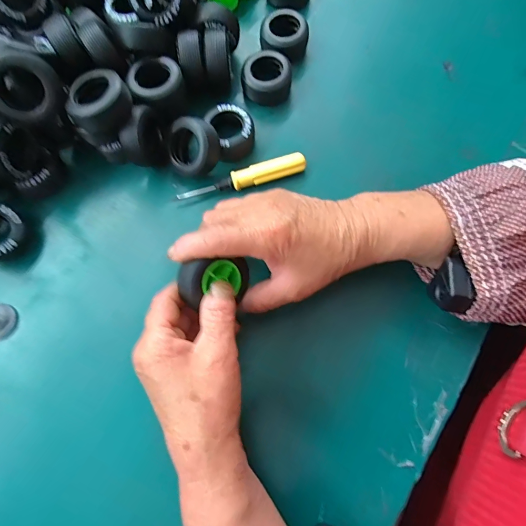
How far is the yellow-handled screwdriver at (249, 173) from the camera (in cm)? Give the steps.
Edge pixels: (176, 199), (305, 159)
True span parallel to the image plane ≈ 12.2 cm
Span in the image = sqrt((305 - 176)^2 + (199 - 159)^2) = 135 px
Focal length ≈ 350 px
Depth = focal length * true span / span in the image = 350 * 12.2 / 135 = 31.6 cm
